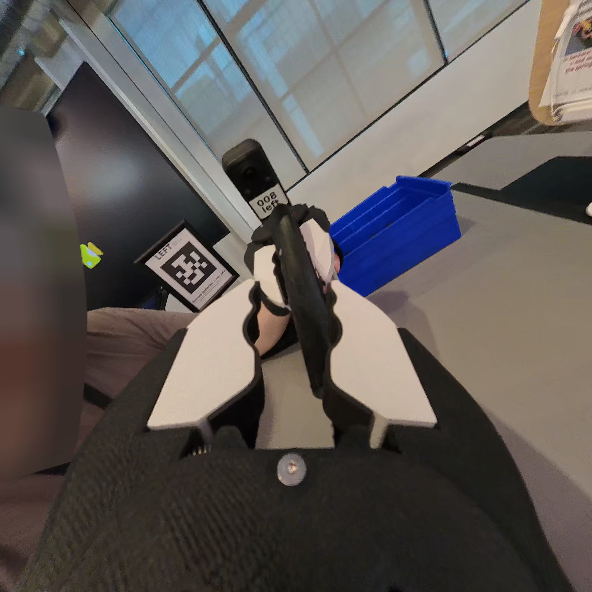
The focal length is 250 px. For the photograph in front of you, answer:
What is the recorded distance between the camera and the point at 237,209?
9.416 feet

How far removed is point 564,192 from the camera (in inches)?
14.49

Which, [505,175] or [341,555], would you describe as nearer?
[341,555]

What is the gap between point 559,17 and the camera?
0.26m

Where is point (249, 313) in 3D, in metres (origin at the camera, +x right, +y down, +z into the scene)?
(-0.019, 0.007, 0.102)

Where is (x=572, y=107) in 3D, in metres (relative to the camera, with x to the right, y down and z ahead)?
(0.280, -0.191, 0.252)

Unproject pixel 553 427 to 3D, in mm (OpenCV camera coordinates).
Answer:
(209, 107, 202)

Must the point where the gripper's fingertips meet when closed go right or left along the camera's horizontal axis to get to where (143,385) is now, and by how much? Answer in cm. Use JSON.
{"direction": "left", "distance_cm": 4.3}

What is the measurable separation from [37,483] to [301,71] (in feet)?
10.28

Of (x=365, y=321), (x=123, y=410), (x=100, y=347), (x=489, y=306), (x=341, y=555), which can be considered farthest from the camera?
(x=100, y=347)

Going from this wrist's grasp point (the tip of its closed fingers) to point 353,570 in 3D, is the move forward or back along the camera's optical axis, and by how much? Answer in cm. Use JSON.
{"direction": "back", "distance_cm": 10.7}

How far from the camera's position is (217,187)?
273.7cm

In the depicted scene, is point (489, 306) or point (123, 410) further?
point (489, 306)

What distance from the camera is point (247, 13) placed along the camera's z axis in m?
2.16

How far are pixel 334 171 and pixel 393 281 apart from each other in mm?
2597

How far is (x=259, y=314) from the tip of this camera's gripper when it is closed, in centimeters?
33.4

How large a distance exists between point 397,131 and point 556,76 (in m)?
2.75

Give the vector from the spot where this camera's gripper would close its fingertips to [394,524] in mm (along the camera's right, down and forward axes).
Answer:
(18, 46, -102)

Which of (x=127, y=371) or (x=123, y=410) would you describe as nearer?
(x=123, y=410)

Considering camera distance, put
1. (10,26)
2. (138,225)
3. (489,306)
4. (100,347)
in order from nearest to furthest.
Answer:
(489,306) < (100,347) < (138,225) < (10,26)

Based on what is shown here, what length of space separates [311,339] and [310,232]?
0.12 m

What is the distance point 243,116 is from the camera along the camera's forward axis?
2508 millimetres

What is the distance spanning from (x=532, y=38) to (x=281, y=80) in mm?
2216

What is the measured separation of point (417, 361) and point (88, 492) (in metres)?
0.09

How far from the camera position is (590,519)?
0.16 metres

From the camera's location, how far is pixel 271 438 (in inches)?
14.82

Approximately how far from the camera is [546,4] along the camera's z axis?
268mm
